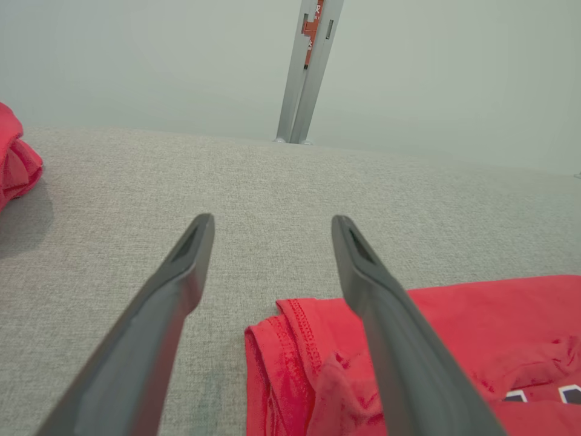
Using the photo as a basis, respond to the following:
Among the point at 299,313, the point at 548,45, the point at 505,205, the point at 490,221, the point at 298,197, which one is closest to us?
the point at 299,313

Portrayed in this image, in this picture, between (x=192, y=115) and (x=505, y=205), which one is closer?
(x=505, y=205)

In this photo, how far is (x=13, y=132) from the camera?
0.16 meters

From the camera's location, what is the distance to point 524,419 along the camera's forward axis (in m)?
0.17

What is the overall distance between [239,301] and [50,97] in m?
0.64

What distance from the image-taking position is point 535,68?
721 mm

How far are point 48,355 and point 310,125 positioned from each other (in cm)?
65.6

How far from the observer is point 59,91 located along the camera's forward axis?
0.53 meters

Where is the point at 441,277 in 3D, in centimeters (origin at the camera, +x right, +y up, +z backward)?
(11.8, -4.7, -24.4)

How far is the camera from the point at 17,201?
209mm

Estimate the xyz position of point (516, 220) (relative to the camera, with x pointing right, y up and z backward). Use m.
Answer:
(0.250, -0.002, -0.345)

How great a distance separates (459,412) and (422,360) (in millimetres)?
10

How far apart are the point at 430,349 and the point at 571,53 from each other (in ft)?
3.30

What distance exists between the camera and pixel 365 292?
8.2cm

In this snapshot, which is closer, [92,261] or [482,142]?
[92,261]

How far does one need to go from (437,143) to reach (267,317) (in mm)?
787

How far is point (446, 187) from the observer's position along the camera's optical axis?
378 mm

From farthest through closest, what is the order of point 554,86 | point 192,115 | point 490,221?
point 554,86 > point 192,115 > point 490,221

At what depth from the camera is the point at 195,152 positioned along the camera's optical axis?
324 millimetres

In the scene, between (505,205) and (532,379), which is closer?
(532,379)

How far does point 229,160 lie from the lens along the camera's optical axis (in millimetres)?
322

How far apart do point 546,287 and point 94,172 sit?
0.40 meters

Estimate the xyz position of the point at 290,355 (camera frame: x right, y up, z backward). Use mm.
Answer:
(0, -71, -155)
